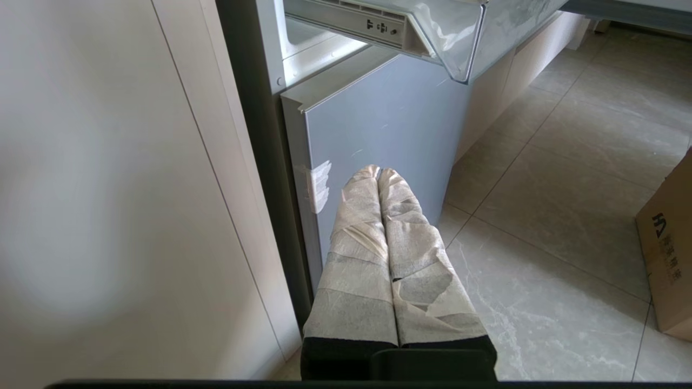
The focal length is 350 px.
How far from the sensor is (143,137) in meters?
0.382

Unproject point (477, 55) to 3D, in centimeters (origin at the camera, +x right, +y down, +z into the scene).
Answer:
(13.6, -14.2, 35.9)

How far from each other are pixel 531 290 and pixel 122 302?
113.6cm

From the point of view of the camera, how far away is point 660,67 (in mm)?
2224

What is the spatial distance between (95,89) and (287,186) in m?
0.307

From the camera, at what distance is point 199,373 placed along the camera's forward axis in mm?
671

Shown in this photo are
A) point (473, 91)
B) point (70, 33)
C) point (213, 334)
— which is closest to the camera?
point (70, 33)

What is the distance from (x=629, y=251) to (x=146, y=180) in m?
1.506

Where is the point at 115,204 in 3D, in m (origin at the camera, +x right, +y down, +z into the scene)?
(-0.252, 0.009, 0.394)

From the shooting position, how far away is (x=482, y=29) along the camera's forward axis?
1.104 ft

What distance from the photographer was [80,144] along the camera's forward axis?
0.337 m

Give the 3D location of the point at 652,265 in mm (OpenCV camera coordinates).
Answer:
(1011, 227, 1151)

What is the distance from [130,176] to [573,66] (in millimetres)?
2629

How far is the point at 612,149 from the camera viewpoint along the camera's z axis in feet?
5.420

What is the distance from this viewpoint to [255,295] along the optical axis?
70.6cm

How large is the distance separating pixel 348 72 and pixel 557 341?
99.8 cm

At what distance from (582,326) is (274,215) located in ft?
3.263

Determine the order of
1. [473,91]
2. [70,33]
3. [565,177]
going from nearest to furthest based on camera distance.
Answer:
[70,33] < [473,91] < [565,177]

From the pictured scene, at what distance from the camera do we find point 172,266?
499mm

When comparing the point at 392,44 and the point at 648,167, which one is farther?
the point at 648,167

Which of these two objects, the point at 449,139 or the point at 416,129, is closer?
the point at 416,129

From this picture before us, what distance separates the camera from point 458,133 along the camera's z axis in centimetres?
100.1

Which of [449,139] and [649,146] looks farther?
[649,146]
